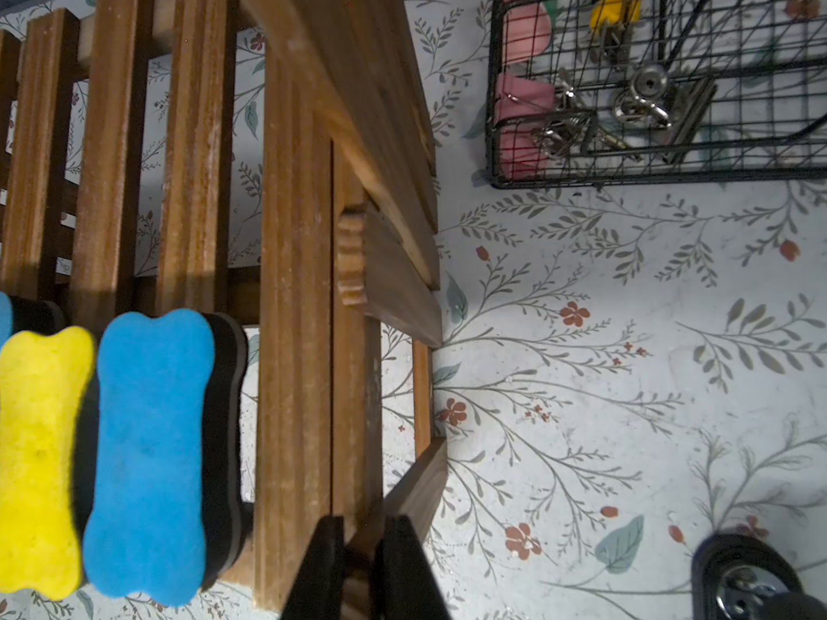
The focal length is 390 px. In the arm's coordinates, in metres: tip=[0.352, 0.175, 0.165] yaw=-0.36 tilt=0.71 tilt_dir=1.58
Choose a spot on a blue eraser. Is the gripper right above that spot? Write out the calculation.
Blue eraser: pixel (142, 534)
Going straight down, the gripper lands at: (370, 536)
Gap right in the image: about -0.067 m
Gap up in the image: about -0.005 m
Image right, in the arm's axes = (cos(yaw), sin(yaw)) = (cos(-0.36), sin(-0.36)) = (0.936, -0.352)
Image up, in the arm's axes = (-sin(yaw), cos(yaw)) = (0.352, 0.936)
Move = gap right * image right + gap up * image up = -0.067 * (0.936, -0.352) + (-0.005) * (0.352, 0.936) = (-0.064, 0.019) m
New position = tip + move = (0.352, 0.175) + (-0.064, 0.019) = (0.288, 0.194) m
Length of the move = sqrt((-0.064)^2 + 0.019^2) = 0.067 m
Lined up (within 0.02 m)? 0.067 >= 0.02, so no
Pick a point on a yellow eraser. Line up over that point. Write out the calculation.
Yellow eraser: pixel (43, 367)
Going straight down, the gripper lands at: (370, 536)
Gap right in the image: about -0.111 m
Gap up in the image: about 0.040 m
Image right, in the arm's axes = (cos(yaw), sin(yaw)) = (cos(-0.36), sin(-0.36)) = (0.936, -0.352)
Image up, in the arm's axes = (-sin(yaw), cos(yaw)) = (0.352, 0.936)
Move = gap right * image right + gap up * image up = -0.111 * (0.936, -0.352) + 0.040 * (0.352, 0.936) = (-0.090, 0.077) m
New position = tip + move = (0.352, 0.175) + (-0.090, 0.077) = (0.262, 0.252) m
Length of the move = sqrt((-0.090)^2 + 0.077^2) = 0.118 m
Lined up already (within 0.02 m)? 0.118 >= 0.02, so no
